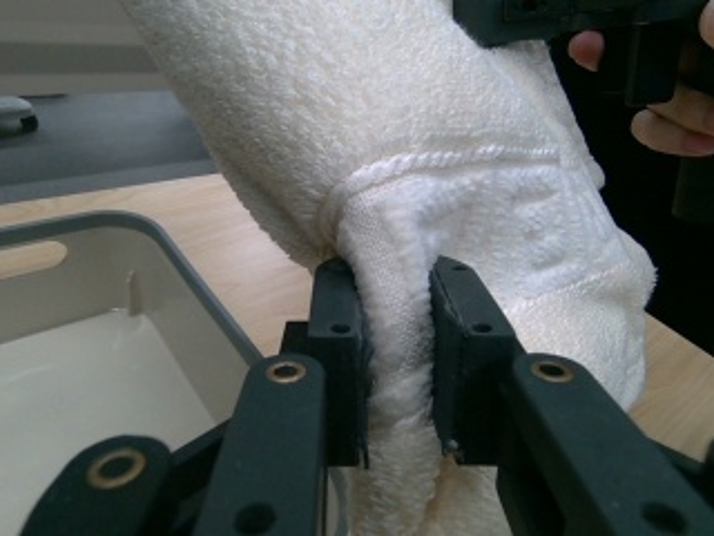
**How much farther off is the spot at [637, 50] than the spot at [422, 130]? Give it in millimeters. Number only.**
78

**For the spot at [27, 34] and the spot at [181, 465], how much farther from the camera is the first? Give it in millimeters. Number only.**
1074

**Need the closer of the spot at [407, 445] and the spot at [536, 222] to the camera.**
spot at [407, 445]

